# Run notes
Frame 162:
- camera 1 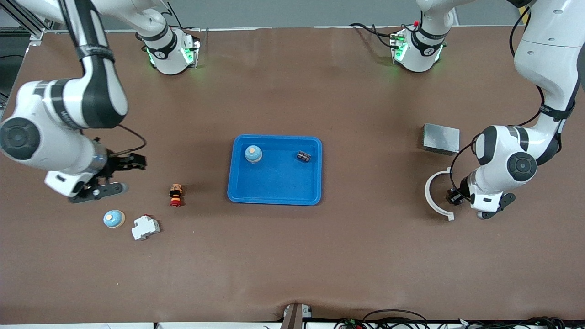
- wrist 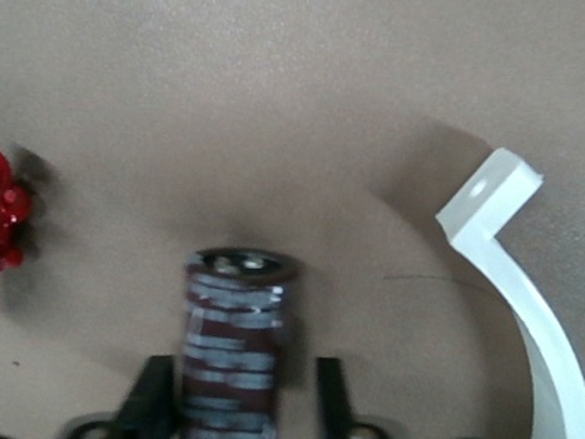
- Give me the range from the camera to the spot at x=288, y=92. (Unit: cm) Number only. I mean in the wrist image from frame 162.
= 15.4
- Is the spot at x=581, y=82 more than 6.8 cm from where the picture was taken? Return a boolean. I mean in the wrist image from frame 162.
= True
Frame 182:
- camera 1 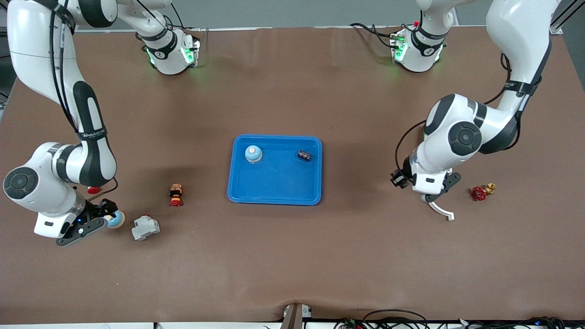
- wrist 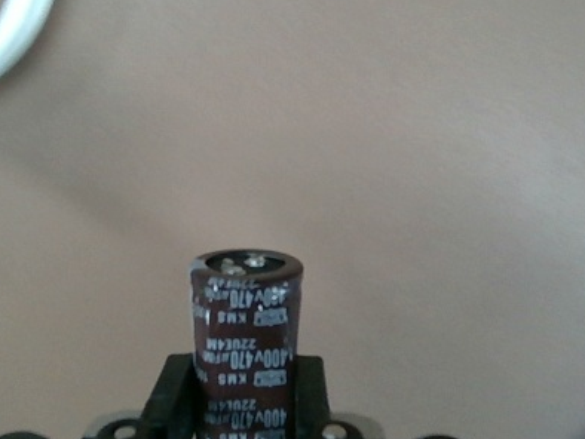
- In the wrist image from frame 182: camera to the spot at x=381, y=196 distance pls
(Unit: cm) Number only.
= 29.0
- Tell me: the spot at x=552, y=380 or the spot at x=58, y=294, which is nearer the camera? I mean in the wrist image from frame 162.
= spot at x=552, y=380
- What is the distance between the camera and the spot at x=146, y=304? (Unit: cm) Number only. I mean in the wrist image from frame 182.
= 30.5
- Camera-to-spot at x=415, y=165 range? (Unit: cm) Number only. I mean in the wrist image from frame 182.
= 28.6
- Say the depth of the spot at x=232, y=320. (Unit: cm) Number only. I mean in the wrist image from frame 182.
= 13.8
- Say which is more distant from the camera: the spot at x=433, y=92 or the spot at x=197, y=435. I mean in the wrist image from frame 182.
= spot at x=433, y=92
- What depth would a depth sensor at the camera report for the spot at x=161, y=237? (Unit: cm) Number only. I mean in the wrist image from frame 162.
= 16.5
